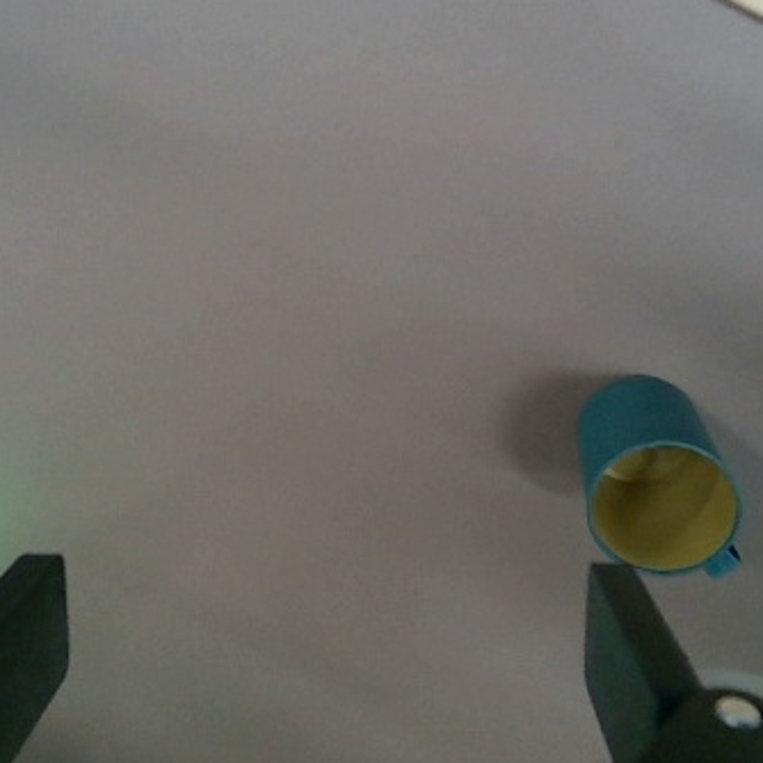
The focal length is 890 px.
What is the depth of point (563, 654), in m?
0.619
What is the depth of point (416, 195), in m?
0.539
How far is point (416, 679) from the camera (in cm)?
64.1
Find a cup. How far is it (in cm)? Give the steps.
Position in the image: (663, 499)
Edges: (661, 380), (661, 572)
Size in the image = 572 - 380 = 192 px
Physical size ≈ 11.1 cm
Distance from the camera = focal length × physical size / size in the image = 890 × 11.1 / 192 = 51.5 cm
